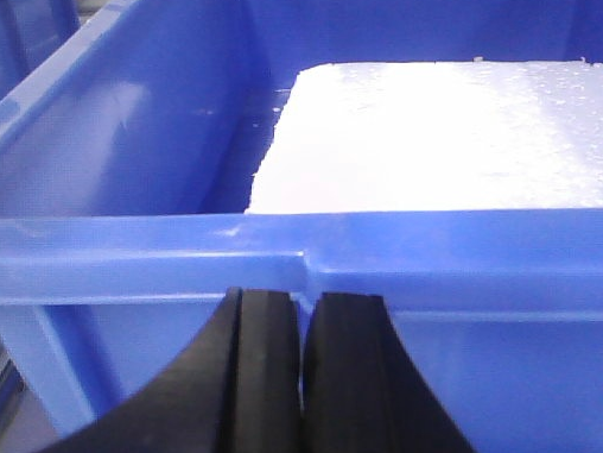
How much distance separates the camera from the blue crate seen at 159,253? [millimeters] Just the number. 143
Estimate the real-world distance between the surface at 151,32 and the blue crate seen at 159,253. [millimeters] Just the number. 230
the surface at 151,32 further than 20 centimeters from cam yes
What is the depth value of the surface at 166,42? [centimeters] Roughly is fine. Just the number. 36
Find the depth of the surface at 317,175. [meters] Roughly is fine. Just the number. 0.33
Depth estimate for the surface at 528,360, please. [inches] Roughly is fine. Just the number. 7
